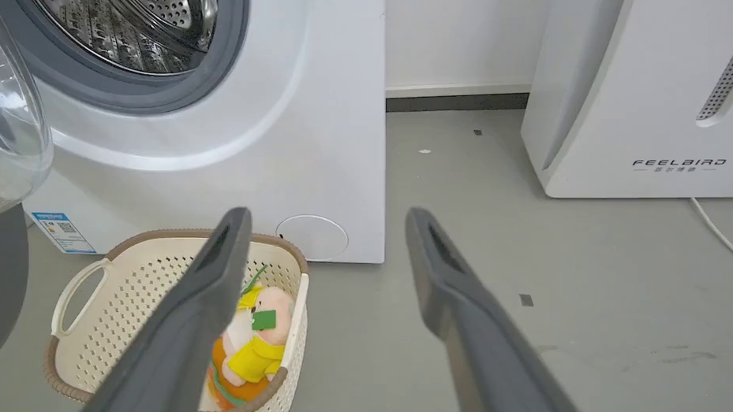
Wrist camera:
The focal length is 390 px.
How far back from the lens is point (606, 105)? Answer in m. Roughly 0.601 m.
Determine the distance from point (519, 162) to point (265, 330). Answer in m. roughly 0.642 m
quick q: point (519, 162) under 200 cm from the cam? Yep.
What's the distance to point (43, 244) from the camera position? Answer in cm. It's 73.8 cm away.
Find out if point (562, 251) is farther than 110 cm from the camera Nope.
